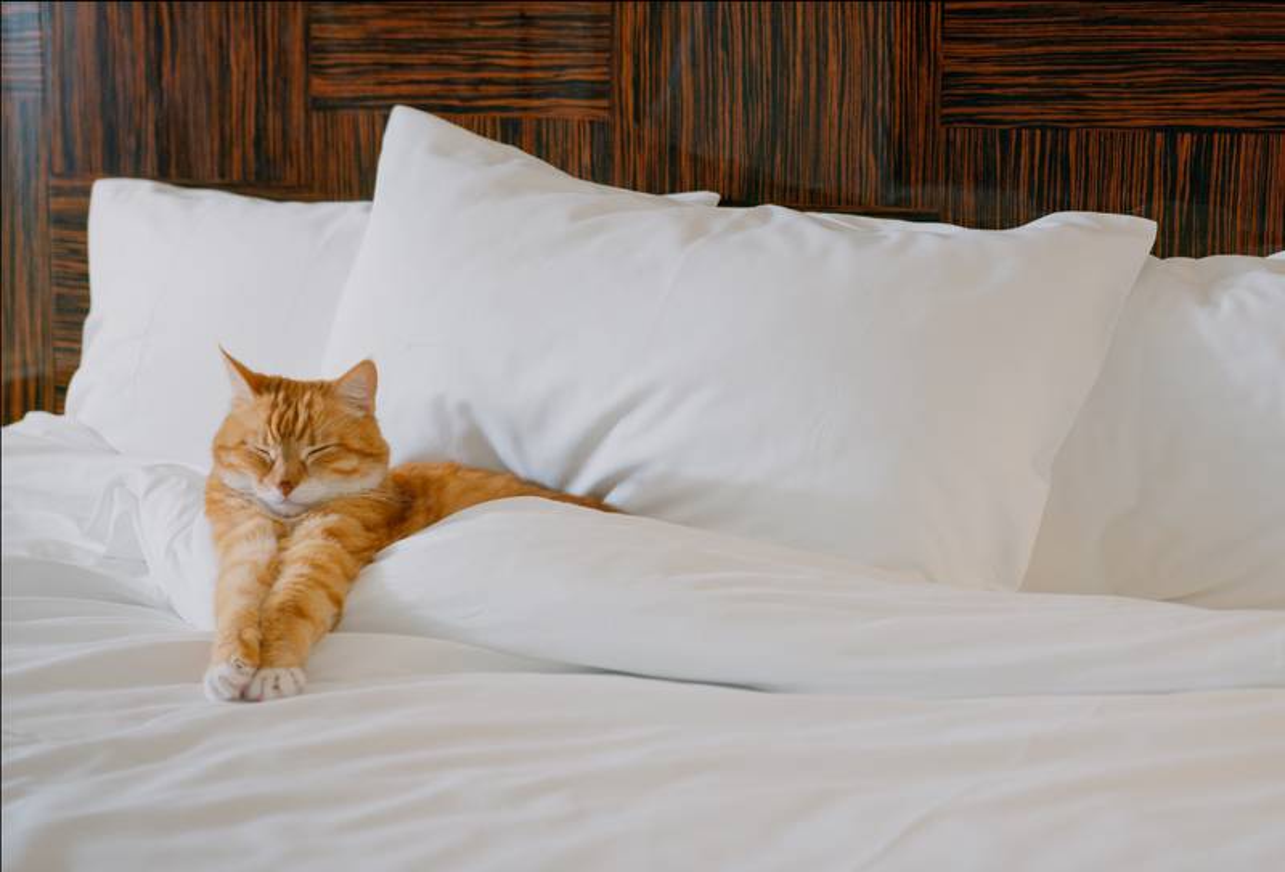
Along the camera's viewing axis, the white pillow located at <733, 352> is 1.62 m out.
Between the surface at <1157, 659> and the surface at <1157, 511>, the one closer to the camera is the surface at <1157, 659>.
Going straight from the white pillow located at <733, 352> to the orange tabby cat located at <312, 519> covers 0.36 m.
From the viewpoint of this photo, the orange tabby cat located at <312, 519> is 1.60 m away.
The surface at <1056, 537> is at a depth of 1.68 m.
